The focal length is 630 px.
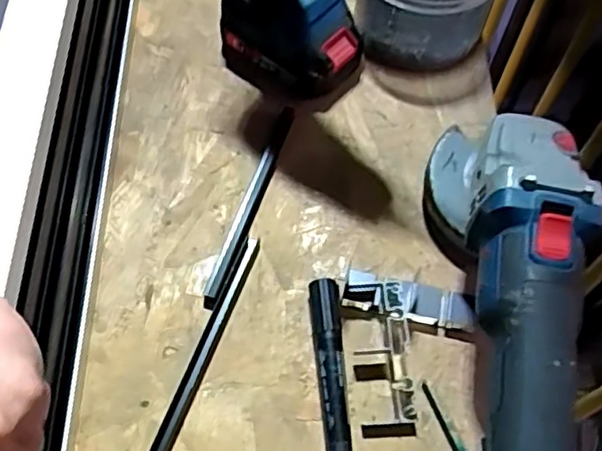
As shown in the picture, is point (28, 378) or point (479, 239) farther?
point (479, 239)

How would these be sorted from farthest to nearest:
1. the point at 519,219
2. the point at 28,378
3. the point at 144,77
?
the point at 144,77 → the point at 519,219 → the point at 28,378

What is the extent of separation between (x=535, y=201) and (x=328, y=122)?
0.21 m

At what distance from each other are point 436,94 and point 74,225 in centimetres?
31.5

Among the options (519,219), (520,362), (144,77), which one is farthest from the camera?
(144,77)

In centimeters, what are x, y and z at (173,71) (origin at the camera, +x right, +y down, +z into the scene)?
(-11.1, -13.4, 56.0)

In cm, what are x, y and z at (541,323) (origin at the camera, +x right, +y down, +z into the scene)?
(12.9, 5.3, 34.3)

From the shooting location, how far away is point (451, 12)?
1.692ft

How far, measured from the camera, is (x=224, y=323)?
17.20 inches

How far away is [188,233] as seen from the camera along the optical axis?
1.554 feet

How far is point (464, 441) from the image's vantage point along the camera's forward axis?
0.39 m

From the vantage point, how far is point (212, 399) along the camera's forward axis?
407 mm

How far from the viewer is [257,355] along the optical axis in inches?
16.79

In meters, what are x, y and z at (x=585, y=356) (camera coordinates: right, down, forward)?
(0.540, 0.251, 1.213)

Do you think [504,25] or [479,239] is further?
[504,25]

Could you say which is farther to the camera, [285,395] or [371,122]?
[371,122]

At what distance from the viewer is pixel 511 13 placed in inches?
47.43

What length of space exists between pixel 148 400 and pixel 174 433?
0.03 meters

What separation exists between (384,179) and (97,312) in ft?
0.79

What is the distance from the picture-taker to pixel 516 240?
1.218 ft

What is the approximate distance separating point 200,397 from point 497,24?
1040 millimetres

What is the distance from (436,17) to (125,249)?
304 mm

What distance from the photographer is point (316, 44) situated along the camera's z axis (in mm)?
523
